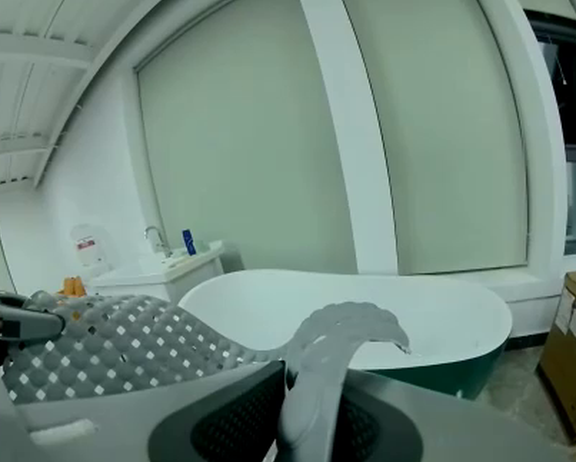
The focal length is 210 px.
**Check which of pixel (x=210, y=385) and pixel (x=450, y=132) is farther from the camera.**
pixel (x=450, y=132)

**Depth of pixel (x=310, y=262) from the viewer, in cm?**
117.0 centimetres

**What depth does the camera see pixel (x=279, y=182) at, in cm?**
115.7 centimetres

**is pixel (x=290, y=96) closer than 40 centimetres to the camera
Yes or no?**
no

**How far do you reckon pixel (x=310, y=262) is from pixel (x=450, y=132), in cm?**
93.9 centimetres

